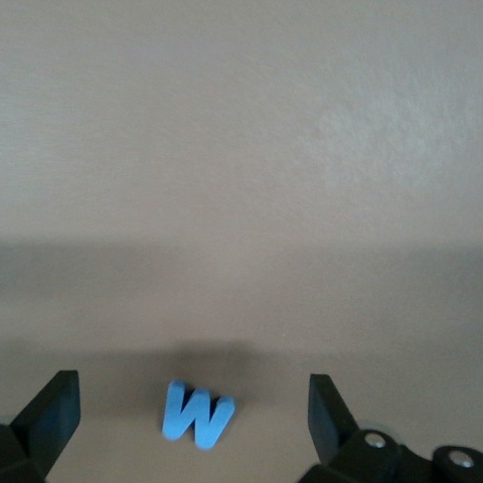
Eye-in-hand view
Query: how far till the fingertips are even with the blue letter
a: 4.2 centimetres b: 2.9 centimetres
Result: a
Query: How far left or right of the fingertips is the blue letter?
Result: 1.1 centimetres left
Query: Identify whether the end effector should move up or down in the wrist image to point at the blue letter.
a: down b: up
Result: a
